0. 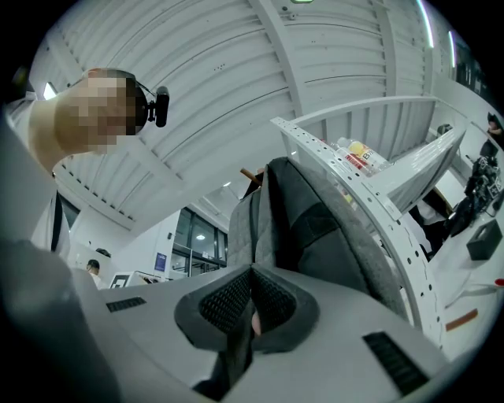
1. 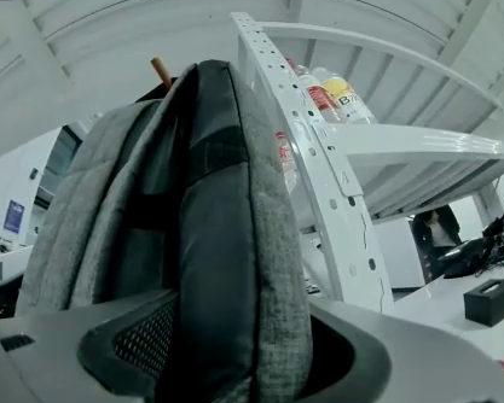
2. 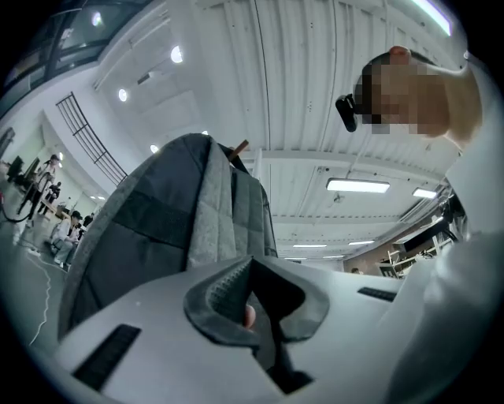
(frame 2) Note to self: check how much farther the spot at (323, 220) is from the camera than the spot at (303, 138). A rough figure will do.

1.4 m

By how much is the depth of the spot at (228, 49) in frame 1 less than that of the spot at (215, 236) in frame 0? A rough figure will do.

3.8 m

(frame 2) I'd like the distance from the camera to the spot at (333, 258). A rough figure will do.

4.6 m

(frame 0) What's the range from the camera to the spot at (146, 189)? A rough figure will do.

1.5 m

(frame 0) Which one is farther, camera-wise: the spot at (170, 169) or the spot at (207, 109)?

the spot at (170, 169)

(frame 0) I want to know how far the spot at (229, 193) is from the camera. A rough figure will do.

3.9 m

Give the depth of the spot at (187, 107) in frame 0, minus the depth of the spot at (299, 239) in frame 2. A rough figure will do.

-3.0 m

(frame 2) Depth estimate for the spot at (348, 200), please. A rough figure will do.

2.1 m

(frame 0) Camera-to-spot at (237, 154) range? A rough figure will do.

1.4 m

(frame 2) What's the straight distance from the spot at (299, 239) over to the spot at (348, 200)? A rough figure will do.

2.4 m

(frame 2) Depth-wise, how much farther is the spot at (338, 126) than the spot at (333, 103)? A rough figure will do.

0.2 m

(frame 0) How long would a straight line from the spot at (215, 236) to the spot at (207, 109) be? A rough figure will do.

4.8 m

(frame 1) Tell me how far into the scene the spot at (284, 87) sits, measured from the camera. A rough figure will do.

0.2 m

